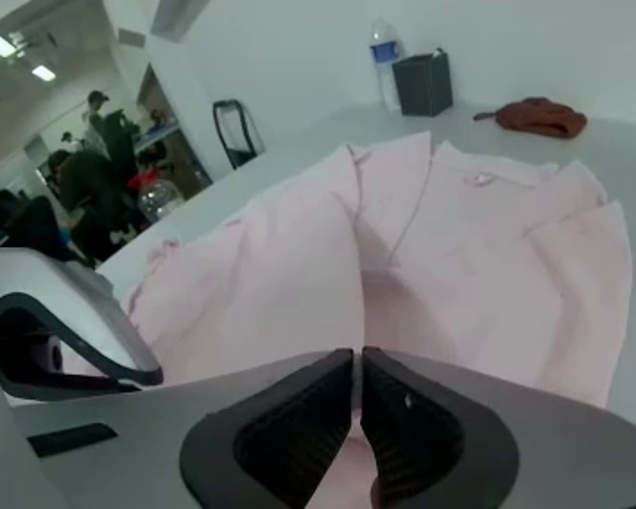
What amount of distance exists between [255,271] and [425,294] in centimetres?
17.9

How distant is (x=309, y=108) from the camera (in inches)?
35.60

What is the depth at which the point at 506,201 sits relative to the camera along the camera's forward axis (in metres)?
0.248

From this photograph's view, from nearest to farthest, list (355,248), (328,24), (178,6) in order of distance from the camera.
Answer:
1. (355,248)
2. (328,24)
3. (178,6)

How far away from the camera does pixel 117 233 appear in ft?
5.786

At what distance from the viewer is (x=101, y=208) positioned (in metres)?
1.660

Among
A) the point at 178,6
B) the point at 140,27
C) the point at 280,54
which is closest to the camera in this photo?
the point at 280,54

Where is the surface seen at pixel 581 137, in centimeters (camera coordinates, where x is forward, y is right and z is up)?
(26.7, 38.7, 16.4)

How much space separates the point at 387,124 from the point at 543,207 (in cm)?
38.2

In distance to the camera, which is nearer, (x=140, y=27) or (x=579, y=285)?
(x=579, y=285)

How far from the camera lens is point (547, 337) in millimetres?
147

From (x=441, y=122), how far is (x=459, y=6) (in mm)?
233

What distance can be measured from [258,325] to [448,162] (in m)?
0.318

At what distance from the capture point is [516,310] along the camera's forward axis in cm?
17.0

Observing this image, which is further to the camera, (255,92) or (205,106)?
(205,106)

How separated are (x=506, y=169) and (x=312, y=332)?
0.301 metres

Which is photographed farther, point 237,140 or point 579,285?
point 237,140

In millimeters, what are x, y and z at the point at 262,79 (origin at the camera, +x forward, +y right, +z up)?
(1001, -251, 726)

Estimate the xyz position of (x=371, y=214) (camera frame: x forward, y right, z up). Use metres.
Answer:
(0.319, 0.065, 0.048)

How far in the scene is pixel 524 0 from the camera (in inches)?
9.74

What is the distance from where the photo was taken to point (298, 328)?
0.225 metres

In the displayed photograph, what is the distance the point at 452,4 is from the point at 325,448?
636 millimetres

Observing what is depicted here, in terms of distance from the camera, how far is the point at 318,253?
283 mm
